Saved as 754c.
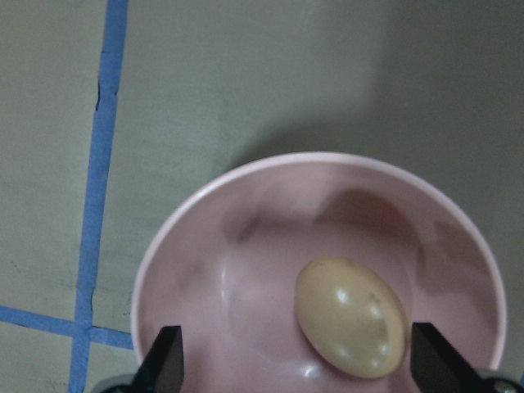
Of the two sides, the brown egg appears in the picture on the right.
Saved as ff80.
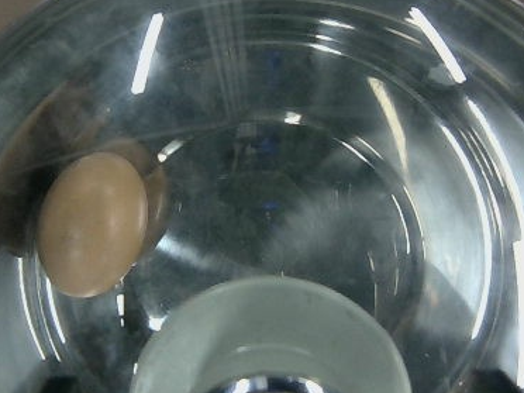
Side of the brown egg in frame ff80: left.
